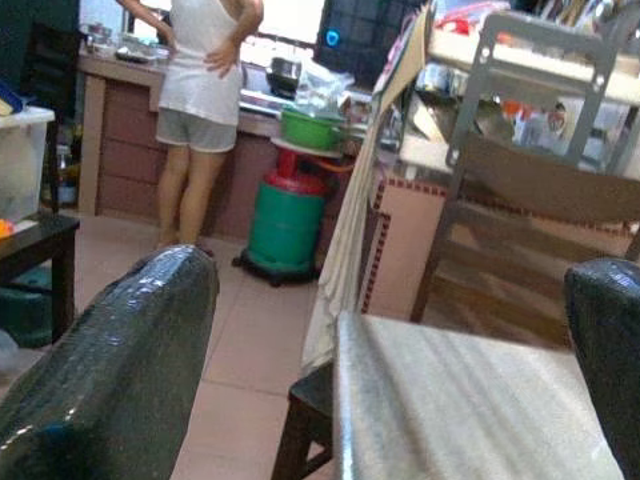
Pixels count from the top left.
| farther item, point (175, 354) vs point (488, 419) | point (488, 419) |
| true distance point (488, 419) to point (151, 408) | 0.334 m |
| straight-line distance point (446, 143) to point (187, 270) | 1.130 m |
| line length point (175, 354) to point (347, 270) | 1.364 m |
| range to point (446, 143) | 1.159 m |
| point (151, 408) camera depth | 0.071 m |
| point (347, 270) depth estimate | 1.438 m |
